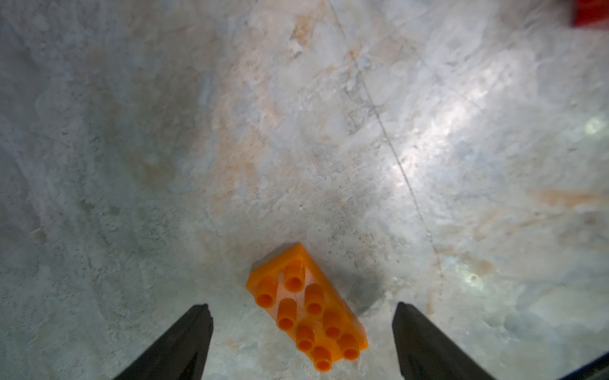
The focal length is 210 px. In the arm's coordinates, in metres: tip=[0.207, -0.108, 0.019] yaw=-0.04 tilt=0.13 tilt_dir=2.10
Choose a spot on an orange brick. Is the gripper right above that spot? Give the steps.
Orange brick: at (306, 306)
Spot straight below the gripper: (301, 306)
Error right in the picture ≈ 0.002 m
Error up in the picture ≈ 0.002 m
Picture right, in the arm's axes = (cos(yaw), sin(yaw)) = (cos(-0.04), sin(-0.04)) = (0.999, -0.040)
Picture up, in the arm's axes = (-sin(yaw), cos(yaw)) = (0.040, 0.999)
Move = error right × picture right + error up × picture up = 0.002 × (0.999, -0.040) + 0.002 × (0.040, 0.999) = (0.002, 0.002) m
Target = tip + move = (0.207, -0.108) + (0.002, 0.002) = (0.209, -0.106) m
Distance to move = √(0.002² + 0.002²) = 0.003 m
Lined up (within 0.02 m)? 0.003 < 0.02, so yes
